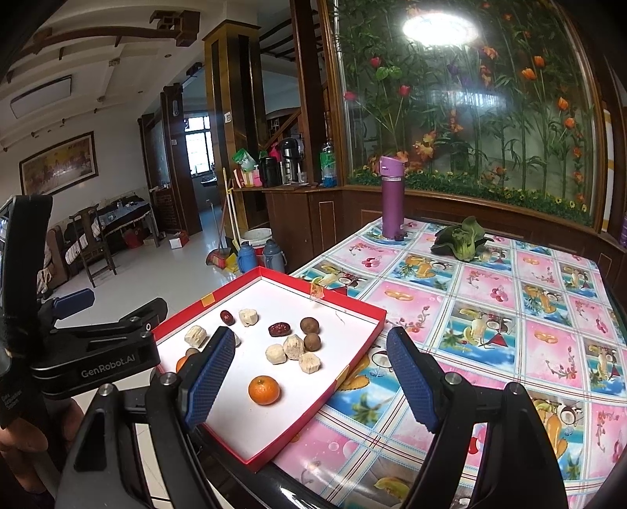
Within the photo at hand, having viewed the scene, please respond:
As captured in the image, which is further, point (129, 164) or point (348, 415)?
point (129, 164)

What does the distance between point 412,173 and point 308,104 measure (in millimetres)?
868

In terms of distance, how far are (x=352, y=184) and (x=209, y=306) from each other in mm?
1395

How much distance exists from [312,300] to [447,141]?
4.243 feet

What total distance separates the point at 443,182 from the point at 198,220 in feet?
11.25

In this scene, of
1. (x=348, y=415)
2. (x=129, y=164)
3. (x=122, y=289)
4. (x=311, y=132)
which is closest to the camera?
(x=348, y=415)

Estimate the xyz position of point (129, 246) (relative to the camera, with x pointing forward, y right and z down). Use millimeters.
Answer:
(3225, -3046, -301)

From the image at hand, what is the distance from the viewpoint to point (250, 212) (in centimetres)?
219.0

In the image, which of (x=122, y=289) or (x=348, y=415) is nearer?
(x=348, y=415)

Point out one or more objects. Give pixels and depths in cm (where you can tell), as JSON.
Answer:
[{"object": "purple flask", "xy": [393, 200], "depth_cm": 58.5}, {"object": "table", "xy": [490, 313], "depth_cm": 31.2}, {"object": "red tray", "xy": [353, 354]}, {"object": "tablecloth", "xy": [510, 313], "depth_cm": 30.0}]

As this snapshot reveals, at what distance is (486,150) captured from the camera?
98.0 centimetres

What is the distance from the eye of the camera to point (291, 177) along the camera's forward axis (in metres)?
1.84

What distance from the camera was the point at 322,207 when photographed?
5.284 feet

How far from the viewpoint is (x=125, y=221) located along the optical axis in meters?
2.64

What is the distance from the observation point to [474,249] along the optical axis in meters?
0.46

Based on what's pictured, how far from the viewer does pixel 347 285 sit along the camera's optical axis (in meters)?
0.45

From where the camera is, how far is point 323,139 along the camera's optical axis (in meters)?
1.61

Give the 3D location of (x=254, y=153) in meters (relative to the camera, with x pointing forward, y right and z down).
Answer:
(2.057, -0.529, -1.049)
